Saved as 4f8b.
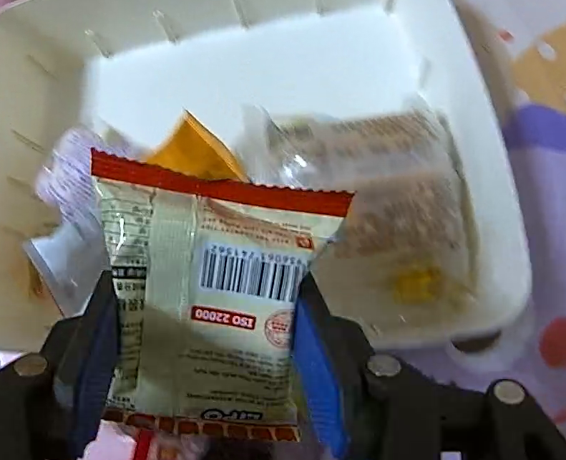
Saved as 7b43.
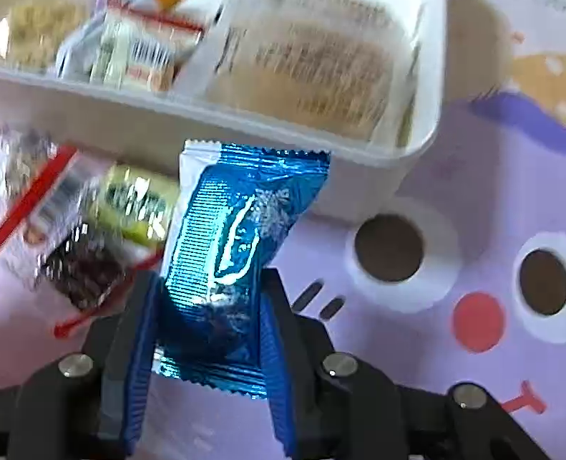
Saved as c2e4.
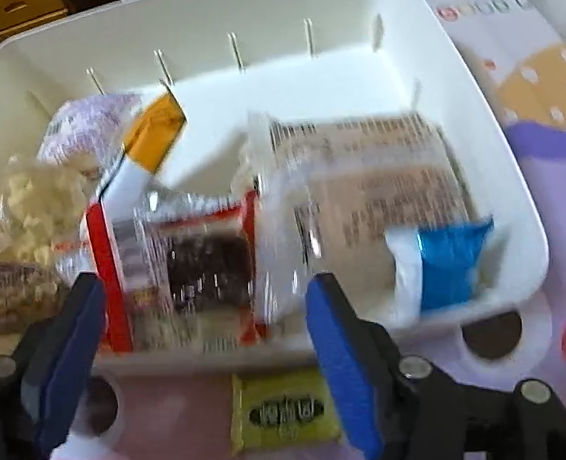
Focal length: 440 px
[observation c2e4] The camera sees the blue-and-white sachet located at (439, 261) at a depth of 17.4 cm.
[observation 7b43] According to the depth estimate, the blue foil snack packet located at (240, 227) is 11.3 cm from the camera.
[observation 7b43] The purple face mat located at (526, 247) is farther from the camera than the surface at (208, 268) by 11.8 cm.
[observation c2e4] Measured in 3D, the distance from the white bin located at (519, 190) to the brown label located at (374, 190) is 6.7 cm.
